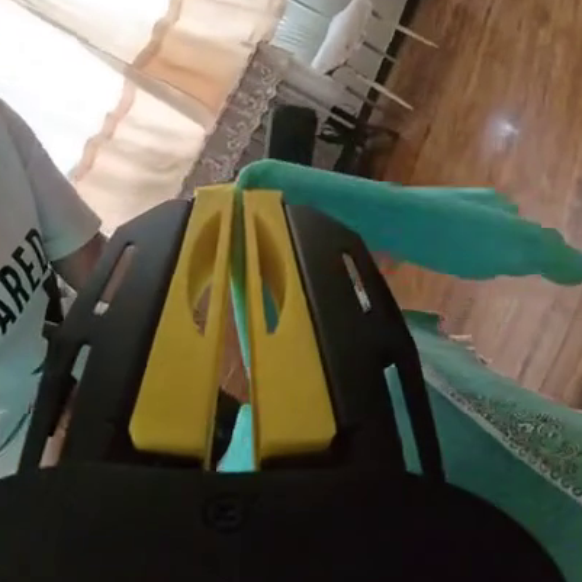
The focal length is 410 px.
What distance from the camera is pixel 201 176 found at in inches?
72.25

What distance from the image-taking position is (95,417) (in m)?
0.06

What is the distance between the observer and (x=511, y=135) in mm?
1191

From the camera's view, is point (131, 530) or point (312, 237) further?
point (312, 237)

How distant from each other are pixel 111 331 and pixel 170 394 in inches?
0.69

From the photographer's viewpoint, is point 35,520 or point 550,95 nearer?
point 35,520

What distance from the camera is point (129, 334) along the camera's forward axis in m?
0.07

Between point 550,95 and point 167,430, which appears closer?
point 167,430

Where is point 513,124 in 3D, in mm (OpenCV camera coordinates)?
(760, -506, 1195)

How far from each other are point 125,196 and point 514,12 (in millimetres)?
2167

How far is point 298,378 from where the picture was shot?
75 mm

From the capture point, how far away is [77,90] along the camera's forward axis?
1984mm

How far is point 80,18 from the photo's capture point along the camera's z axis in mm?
1876

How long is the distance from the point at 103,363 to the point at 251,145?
6.278 ft

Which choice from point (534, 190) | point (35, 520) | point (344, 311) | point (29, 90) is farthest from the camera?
point (29, 90)

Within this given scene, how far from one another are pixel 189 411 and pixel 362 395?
3.0 centimetres

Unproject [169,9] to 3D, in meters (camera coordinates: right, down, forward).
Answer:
(-0.700, -1.671, 1.983)

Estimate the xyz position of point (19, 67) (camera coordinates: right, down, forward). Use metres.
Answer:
(-1.645, -1.307, 1.863)

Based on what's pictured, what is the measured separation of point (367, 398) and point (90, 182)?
7.976ft

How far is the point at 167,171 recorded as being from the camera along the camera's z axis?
216.5 cm

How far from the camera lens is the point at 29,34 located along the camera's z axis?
182.7 centimetres

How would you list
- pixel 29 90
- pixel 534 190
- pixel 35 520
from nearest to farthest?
pixel 35 520, pixel 534 190, pixel 29 90

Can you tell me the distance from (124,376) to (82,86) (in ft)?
8.37
